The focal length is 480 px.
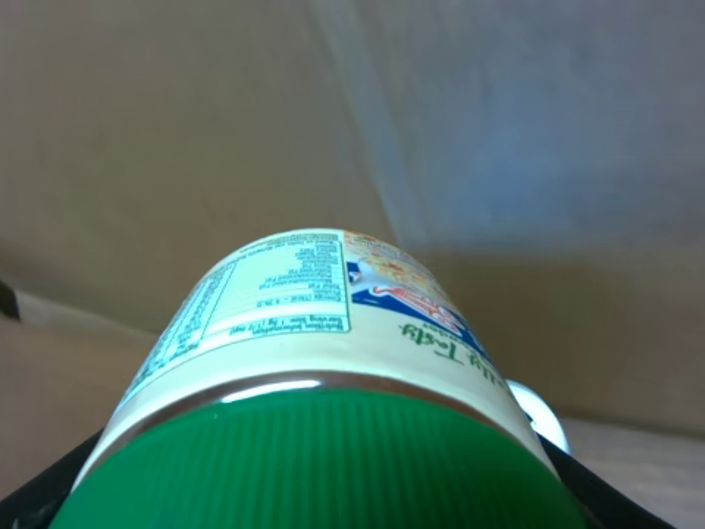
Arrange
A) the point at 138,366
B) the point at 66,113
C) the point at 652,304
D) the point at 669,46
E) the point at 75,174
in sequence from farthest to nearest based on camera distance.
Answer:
1. the point at 138,366
2. the point at 75,174
3. the point at 66,113
4. the point at 652,304
5. the point at 669,46

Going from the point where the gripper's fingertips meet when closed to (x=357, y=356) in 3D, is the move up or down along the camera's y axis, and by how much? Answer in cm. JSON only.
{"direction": "up", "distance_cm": 2.3}

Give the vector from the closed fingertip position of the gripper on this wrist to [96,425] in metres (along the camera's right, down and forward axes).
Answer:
(-0.201, 0.095, 0.277)

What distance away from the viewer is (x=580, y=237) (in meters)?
0.18

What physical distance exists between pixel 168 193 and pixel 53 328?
342 mm

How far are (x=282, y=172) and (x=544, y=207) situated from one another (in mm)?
111

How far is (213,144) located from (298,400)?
191 mm

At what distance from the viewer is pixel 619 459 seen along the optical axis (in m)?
0.24

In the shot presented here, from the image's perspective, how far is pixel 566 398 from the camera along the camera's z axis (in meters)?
0.26

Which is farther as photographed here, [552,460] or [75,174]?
[75,174]

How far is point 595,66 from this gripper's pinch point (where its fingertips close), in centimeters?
12.6

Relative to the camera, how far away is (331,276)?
7.6 centimetres

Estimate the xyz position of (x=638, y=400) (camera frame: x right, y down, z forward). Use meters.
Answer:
(0.137, 0.065, 0.235)

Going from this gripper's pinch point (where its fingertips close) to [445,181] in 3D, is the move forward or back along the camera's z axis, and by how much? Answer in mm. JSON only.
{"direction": "forward", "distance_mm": 91}

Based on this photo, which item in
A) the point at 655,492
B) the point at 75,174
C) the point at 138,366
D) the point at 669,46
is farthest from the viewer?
the point at 138,366

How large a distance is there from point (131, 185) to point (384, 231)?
0.519 feet

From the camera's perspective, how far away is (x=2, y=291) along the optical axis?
0.53m

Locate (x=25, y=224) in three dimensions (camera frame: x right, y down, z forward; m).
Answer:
(-0.266, -0.033, 0.371)

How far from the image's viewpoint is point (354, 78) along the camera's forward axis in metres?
0.17

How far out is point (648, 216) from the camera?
166 mm

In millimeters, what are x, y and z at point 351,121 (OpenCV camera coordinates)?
(-1, -55, 183)

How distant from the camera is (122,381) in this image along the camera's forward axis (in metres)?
0.40

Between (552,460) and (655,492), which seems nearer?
(552,460)

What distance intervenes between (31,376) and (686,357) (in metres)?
0.52

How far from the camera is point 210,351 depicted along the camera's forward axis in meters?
0.06

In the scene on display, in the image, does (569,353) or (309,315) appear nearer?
(309,315)

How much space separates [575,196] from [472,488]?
144 millimetres
